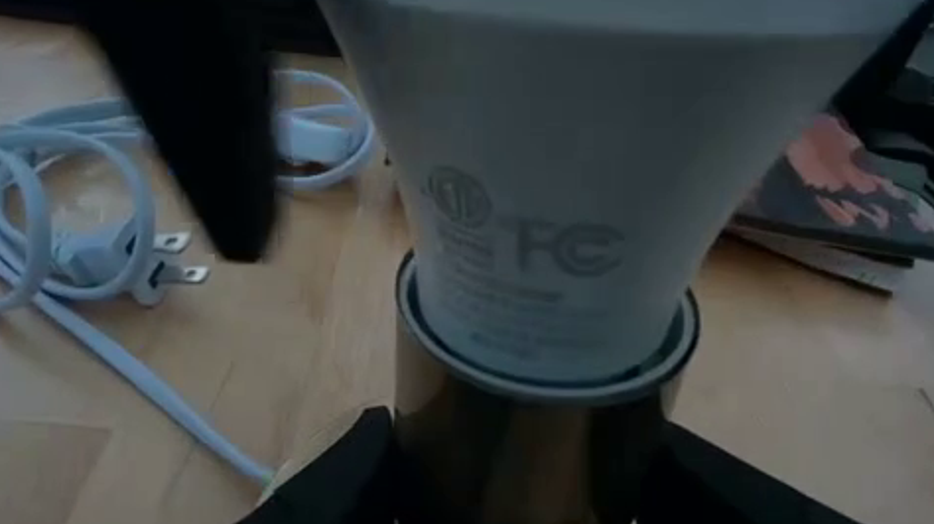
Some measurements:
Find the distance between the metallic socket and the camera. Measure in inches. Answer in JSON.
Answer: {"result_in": 2.9}
